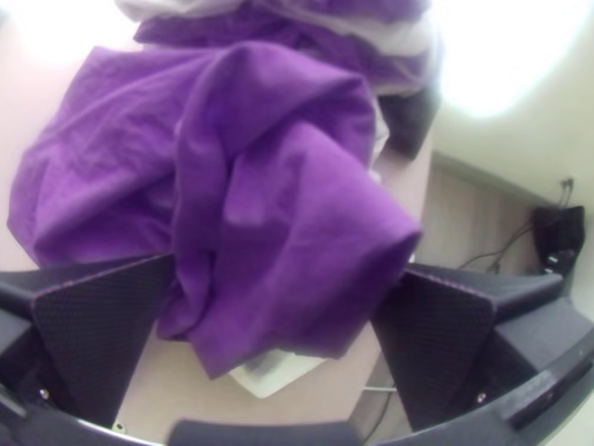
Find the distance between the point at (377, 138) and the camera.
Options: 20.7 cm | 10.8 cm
20.7 cm
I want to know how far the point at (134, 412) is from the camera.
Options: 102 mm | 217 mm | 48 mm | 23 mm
217 mm
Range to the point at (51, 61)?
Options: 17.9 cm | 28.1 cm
28.1 cm
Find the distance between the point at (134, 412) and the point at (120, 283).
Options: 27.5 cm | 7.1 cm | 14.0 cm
27.5 cm
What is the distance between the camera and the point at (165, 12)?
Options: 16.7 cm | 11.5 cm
16.7 cm
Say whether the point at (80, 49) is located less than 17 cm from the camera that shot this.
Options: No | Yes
No
